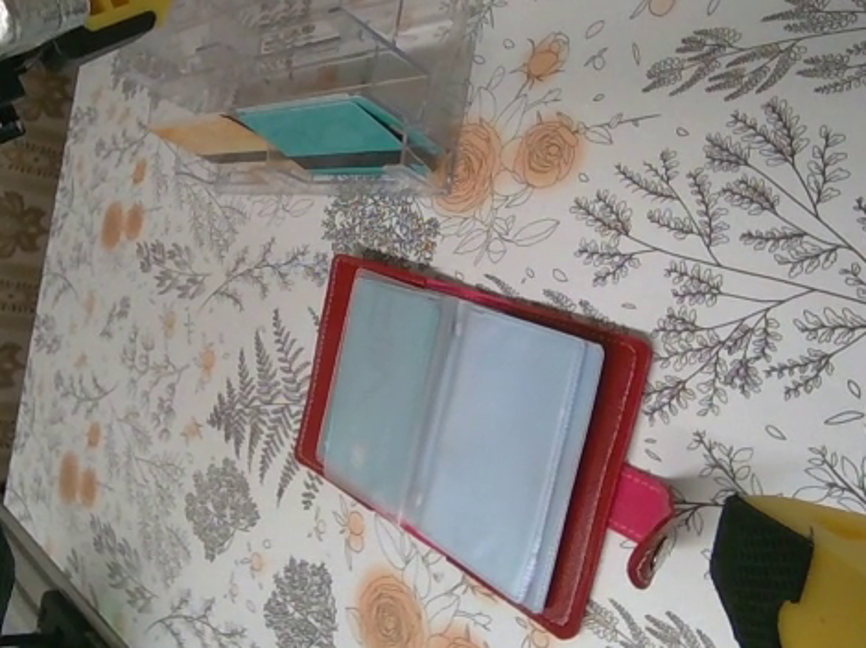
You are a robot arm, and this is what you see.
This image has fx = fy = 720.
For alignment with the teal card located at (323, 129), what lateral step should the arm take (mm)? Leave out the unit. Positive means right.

-14

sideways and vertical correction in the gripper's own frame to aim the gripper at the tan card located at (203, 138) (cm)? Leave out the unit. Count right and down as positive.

(-8, 4)

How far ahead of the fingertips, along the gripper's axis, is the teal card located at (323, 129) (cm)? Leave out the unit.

24

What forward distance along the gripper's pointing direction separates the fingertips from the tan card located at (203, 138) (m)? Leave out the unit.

0.33

